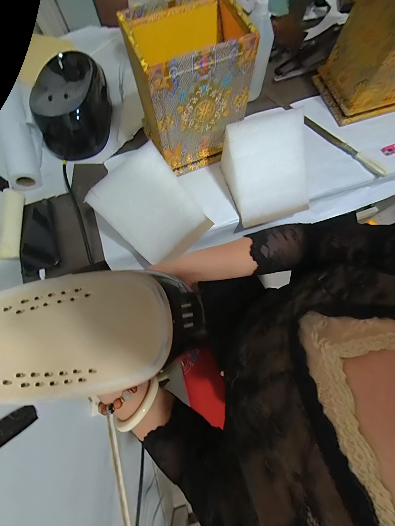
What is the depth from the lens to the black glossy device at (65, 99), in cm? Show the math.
Edges: (70, 50), (70, 161)
Real span across the line of sight ≈ 26.7 cm
Apparent span = 161 - 50 = 111 px
Focal length ≈ 220 px
Distance from the camera = focal length * real span / apparent span = 220 * 26.7 / 111 = 52.9 cm
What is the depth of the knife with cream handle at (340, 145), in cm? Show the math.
Edges: (304, 117), (385, 176)
Real span across the line of sight ≈ 23.8 cm
Apparent span = sqrt((385 - 304)^2 + (176 - 117)^2) = 100 px
Distance from the camera = focal length * real span / apparent span = 220 * 23.8 / 100 = 52.4 cm
